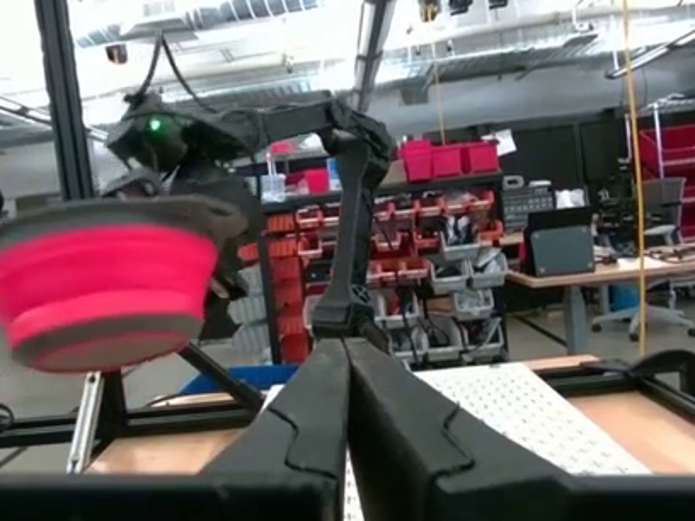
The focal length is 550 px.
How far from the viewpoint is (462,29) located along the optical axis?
4582 mm

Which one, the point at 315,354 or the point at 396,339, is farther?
the point at 396,339

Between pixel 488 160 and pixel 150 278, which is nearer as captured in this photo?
pixel 150 278

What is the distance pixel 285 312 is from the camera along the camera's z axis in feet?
8.829

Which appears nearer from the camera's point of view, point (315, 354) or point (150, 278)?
point (315, 354)

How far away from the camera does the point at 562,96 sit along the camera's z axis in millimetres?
5136

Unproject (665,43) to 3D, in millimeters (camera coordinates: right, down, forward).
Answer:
(2709, -1869, 5036)

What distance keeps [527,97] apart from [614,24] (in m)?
0.853

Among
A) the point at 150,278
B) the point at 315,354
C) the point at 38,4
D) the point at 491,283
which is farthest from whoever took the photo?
the point at 491,283

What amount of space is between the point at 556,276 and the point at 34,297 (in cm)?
212.7

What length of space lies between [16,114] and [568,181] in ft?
15.843

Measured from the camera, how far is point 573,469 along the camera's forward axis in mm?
288

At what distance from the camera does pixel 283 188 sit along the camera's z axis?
267.8cm

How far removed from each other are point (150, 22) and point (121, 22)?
0.206 meters

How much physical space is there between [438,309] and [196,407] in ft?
5.489

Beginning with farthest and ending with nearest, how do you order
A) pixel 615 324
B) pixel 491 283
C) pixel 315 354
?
pixel 615 324 > pixel 491 283 > pixel 315 354

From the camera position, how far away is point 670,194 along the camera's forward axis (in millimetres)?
3731

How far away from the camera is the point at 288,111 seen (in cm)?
69.0

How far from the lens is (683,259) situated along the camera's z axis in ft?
7.671

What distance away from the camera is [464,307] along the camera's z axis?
2.230 m

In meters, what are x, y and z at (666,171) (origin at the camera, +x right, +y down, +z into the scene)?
(2.251, -0.634, 4.155)

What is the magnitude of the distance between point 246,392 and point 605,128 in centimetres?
469.5

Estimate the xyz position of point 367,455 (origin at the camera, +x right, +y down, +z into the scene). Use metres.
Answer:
(0.003, 0.030, 0.084)
